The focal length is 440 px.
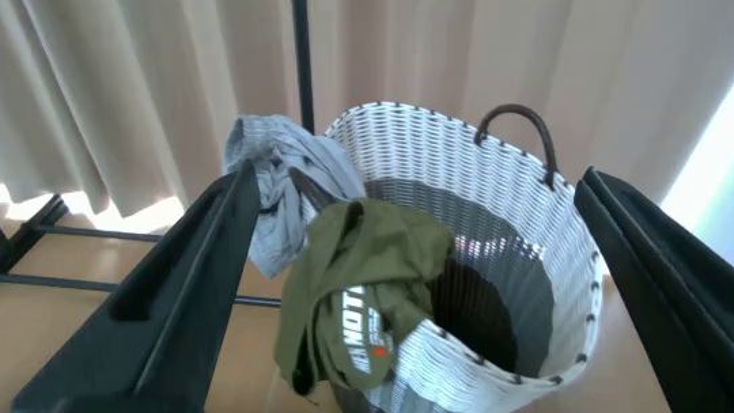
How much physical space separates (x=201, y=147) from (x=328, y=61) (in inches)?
14.31

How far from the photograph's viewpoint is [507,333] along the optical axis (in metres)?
0.744

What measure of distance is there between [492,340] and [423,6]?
62.0 centimetres

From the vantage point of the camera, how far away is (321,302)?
0.438 meters

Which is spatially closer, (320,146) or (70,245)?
(320,146)

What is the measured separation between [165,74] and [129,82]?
92mm

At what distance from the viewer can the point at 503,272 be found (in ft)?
2.399

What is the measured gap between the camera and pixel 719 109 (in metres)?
0.786

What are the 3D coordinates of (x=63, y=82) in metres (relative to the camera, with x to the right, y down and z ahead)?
(-0.621, -0.255, 0.925)

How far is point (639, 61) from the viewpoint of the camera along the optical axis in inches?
32.72

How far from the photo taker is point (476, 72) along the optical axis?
2.906 ft

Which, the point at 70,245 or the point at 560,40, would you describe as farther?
the point at 70,245

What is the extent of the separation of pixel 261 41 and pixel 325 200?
49.2 centimetres

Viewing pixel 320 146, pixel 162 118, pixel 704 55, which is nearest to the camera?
pixel 320 146

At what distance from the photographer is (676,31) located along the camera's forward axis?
2.520 ft

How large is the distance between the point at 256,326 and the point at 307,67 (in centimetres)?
52.5

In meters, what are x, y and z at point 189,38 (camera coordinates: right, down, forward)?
(-0.339, -0.322, 0.856)

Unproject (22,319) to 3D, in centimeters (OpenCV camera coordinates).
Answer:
(-68.8, 22.7, 91.1)

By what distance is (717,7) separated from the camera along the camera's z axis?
2.368 ft

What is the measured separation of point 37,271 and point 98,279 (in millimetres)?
142

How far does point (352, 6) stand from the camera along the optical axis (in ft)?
2.666

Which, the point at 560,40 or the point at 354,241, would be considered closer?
the point at 354,241

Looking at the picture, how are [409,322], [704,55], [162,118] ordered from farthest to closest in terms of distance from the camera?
[162,118] > [704,55] > [409,322]
